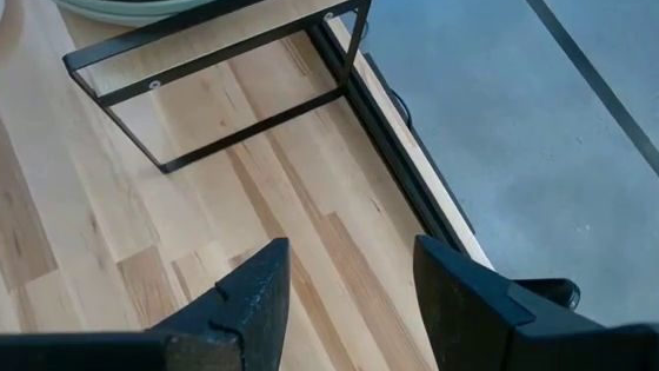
> Distance of the point at (636, 174) from camera < 110 centimetres? (yes/no)
no
> Next: depth of the point at (465, 15) minus depth of the point at (134, 299). [centimetres] No need to be exact. Don't use digits.
one hundred twenty-two centimetres
> Looking at this photo, what's the depth of the point at (537, 54), in centimetres? No need to be exact. Don't use digits.
one hundred fifty-five centimetres
> Tell me the distance between the point at (537, 54) and the point at (465, 15). [centimetres] No need to be exact. Don't use digits.
thirty-three centimetres
> Can you tell how far the point at (112, 290) is from the camera, in centimetres? No need to be exact. Don't use digits.
thirty-three centimetres
> Estimate depth: the point at (512, 2). [centimetres] No need to be exact. Don't use digits.
one hundred sixty-one centimetres
> what is distance of the point at (631, 147) to the camera
[centimetres] No need to be exact. Don't use digits.
one hundred forty-eight centimetres
> how far between the point at (636, 174) and the point at (134, 299)
[centimetres] No need to be exact. Don't use digits.
one hundred seventy-three centimetres
